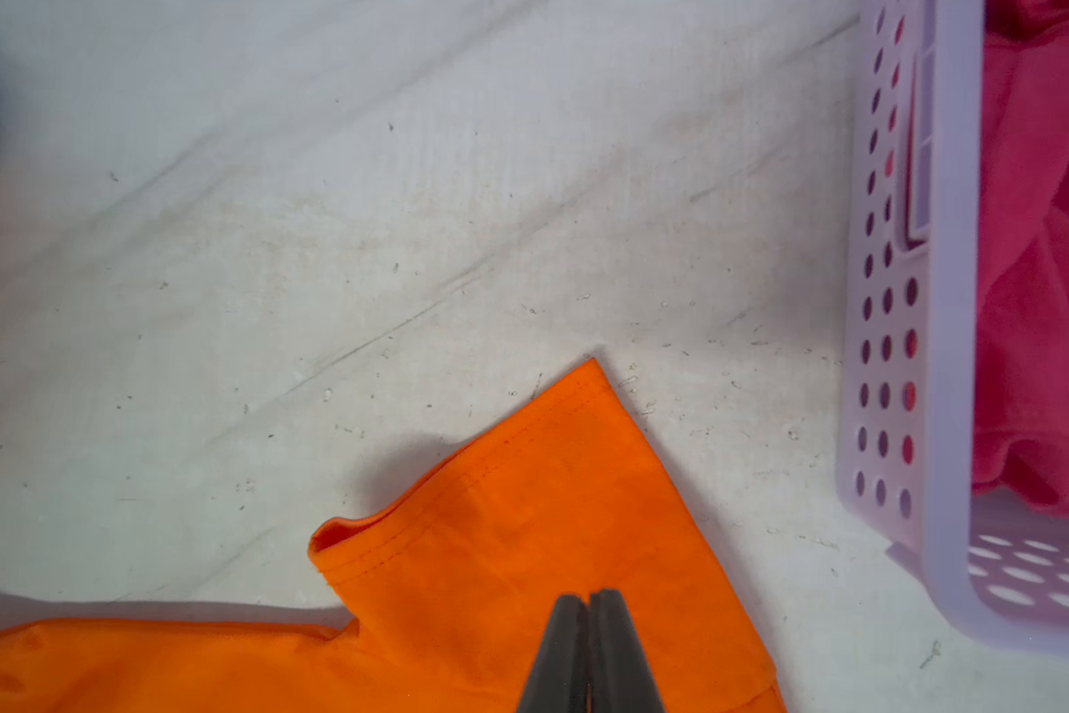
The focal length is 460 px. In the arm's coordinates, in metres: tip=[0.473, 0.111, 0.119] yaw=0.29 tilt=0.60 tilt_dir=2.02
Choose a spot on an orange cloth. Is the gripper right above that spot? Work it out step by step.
Orange cloth: at (553, 511)
Going straight down, the gripper lands at: (611, 518)
Gap right in the image ~ -0.024 m
Gap up in the image ~ 0.002 m
Image right, in the arm's axes = (cos(yaw), sin(yaw)) = (cos(0.29), sin(0.29)) = (0.958, 0.286)
Image up, in the arm's axes = (-sin(yaw), cos(yaw)) = (-0.286, 0.958)
Move = gap right * image right + gap up * image up = -0.024 * (0.958, 0.286) + 0.002 * (-0.286, 0.958) = (-0.024, -0.005) m
Goal = tip + move = (0.473, 0.111) + (-0.024, -0.005) = (0.449, 0.106) m
Length of the move = sqrt((-0.024)**2 + (-0.005)**2) = 0.025 m
Lined up (within 0.02 m)? 0.025 >= 0.02, so no
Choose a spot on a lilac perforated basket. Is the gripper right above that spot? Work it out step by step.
Lilac perforated basket: at (1037, 582)
Going straight down, the gripper lands at: (611, 518)
Gap right in the image ~ 0.119 m
Gap up in the image ~ -0.001 m
Image right, in the arm's axes = (cos(yaw), sin(yaw)) = (cos(0.29), sin(0.29)) = (0.958, 0.286)
Image up, in the arm's axes = (-sin(yaw), cos(yaw)) = (-0.286, 0.958)
Move = gap right * image right + gap up * image up = 0.119 * (0.958, 0.286) + (-0.001) * (-0.286, 0.958) = (0.114, 0.033) m
Goal = tip + move = (0.473, 0.111) + (0.114, 0.033) = (0.587, 0.144) m
Length of the move = sqrt(0.114**2 + 0.033**2) = 0.119 m
Lined up (within 0.02 m)? 0.119 >= 0.02, so no
